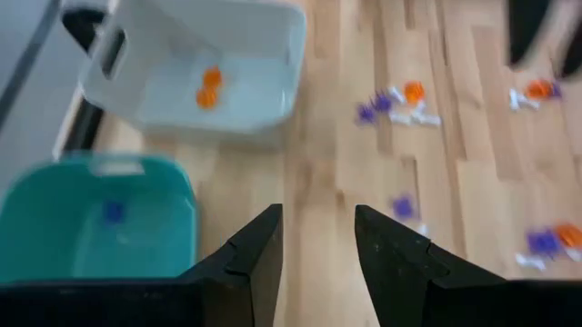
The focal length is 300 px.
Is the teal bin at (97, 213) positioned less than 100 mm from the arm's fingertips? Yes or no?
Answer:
No
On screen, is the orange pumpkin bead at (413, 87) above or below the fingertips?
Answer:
Above
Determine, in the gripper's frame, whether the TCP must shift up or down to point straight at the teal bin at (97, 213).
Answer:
Down
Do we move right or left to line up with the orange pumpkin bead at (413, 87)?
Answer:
Right
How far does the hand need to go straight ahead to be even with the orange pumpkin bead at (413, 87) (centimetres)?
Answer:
26.8 cm
